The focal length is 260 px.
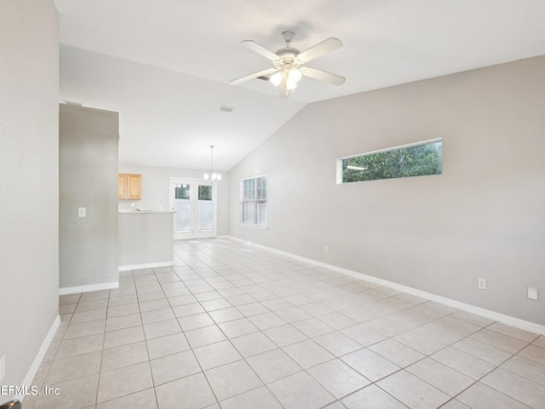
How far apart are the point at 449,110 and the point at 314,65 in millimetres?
1784

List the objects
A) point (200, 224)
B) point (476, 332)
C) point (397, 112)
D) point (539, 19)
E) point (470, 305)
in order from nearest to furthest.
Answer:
1. point (539, 19)
2. point (476, 332)
3. point (470, 305)
4. point (397, 112)
5. point (200, 224)

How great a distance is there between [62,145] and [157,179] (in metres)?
4.82

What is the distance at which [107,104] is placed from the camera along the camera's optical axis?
4.61 m

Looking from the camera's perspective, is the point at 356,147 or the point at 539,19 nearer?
the point at 539,19

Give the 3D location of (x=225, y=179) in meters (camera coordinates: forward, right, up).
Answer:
(9.30, -1.71, 0.90)

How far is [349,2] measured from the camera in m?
2.24

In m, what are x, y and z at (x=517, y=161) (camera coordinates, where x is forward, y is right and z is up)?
(2.88, 2.58, 0.46)

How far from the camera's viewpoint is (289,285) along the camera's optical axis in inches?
159

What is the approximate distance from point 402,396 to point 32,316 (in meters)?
2.66

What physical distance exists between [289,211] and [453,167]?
3.42 metres

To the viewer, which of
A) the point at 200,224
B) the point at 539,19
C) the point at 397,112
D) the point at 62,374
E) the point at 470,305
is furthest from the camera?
the point at 200,224

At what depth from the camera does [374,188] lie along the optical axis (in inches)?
169

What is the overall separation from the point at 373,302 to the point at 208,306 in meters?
2.10

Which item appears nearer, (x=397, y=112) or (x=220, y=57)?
(x=220, y=57)

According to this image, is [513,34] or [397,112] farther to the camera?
[397,112]

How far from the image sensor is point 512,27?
232 centimetres

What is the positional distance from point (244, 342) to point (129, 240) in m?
3.40

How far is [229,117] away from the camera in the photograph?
5.61 metres

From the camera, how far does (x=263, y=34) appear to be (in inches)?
108

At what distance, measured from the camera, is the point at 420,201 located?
371 cm

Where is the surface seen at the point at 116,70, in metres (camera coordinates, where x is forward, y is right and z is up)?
(3.70, -2.29, 1.96)

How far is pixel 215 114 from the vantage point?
17.7 feet
